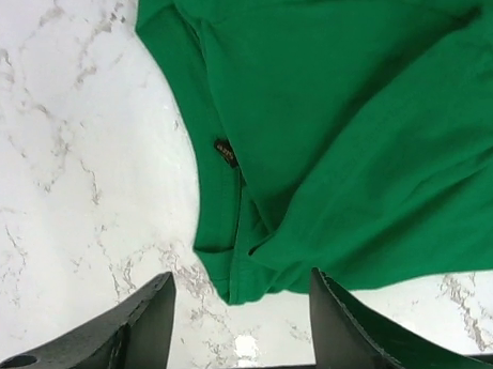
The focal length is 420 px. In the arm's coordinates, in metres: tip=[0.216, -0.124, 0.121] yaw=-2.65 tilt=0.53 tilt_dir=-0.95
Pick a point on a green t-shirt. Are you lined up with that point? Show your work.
Green t-shirt: at (391, 113)
Going straight down, the gripper lands at: (254, 206)
Gap right in the image: about 0.070 m
Gap up in the image: about 0.051 m
Image right, in the arm's axes = (cos(yaw), sin(yaw)) = (cos(-2.65), sin(-2.65)) = (-0.882, -0.472)
Image up, in the arm's axes = (-sin(yaw), cos(yaw)) = (0.472, -0.882)
Move = gap right * image right + gap up * image up = 0.070 * (-0.882, -0.472) + 0.051 * (0.472, -0.882) = (-0.038, -0.078) m
Goal = tip + move = (0.216, -0.124) + (-0.038, -0.078) = (0.178, -0.202) m
Length of the move = sqrt((-0.038)^2 + (-0.078)^2) = 0.087 m
Lined up (within 0.02 m)? 0.087 >= 0.02, so no
